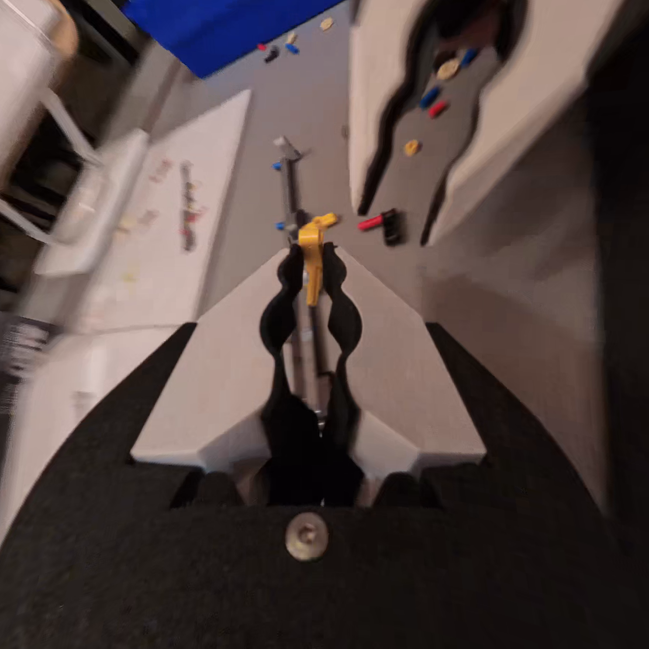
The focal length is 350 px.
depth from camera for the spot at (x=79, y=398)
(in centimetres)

30.2 centimetres

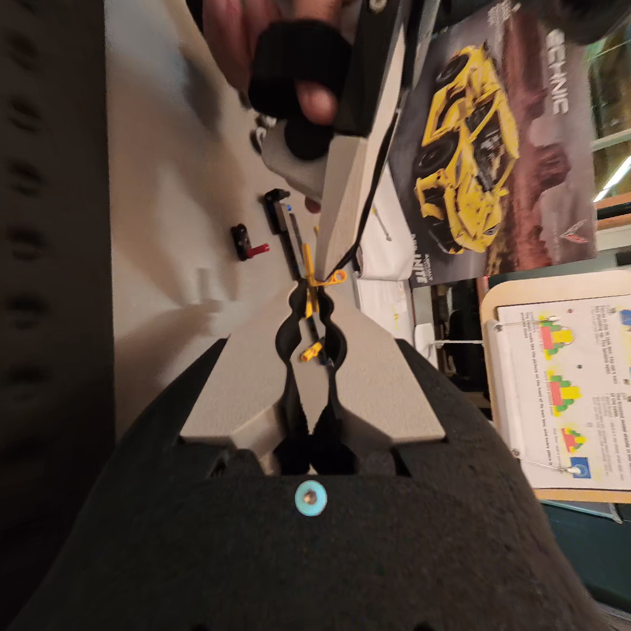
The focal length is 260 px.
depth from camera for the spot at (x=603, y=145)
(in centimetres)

283.8 centimetres

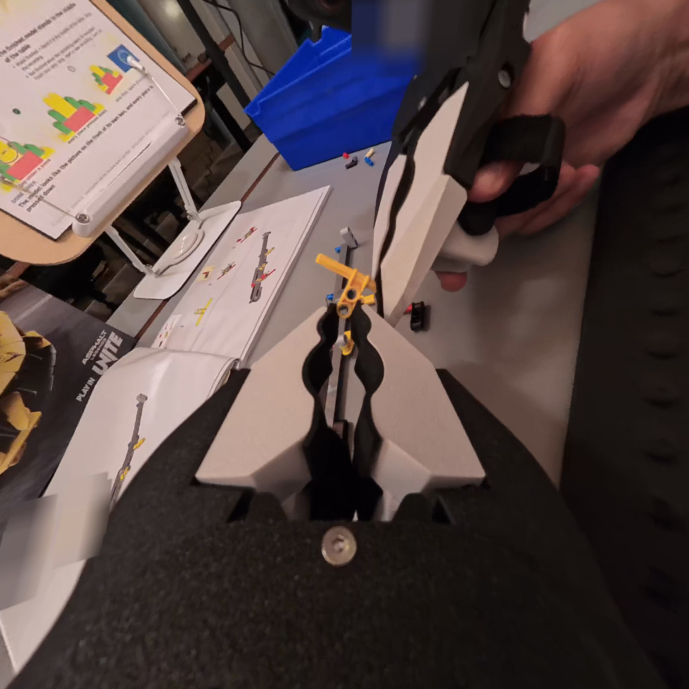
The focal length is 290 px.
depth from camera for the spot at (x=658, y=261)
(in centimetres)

13.8 centimetres

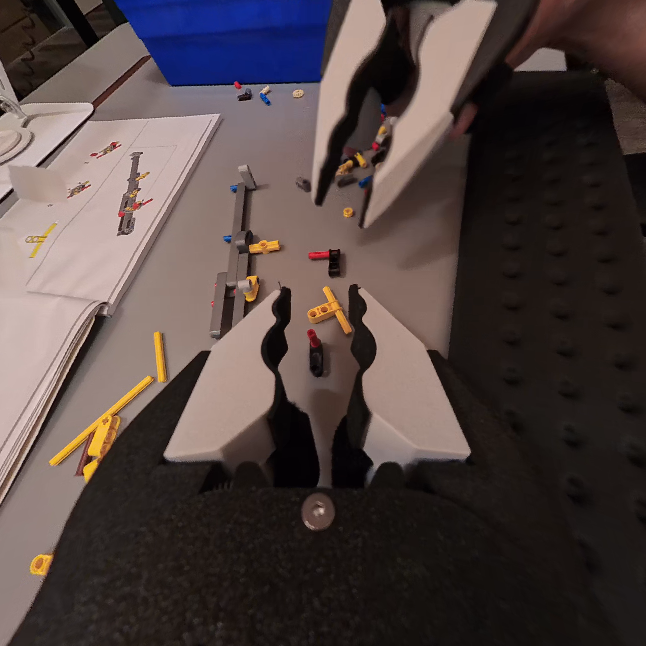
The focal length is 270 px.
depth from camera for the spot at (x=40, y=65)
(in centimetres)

233.3 centimetres

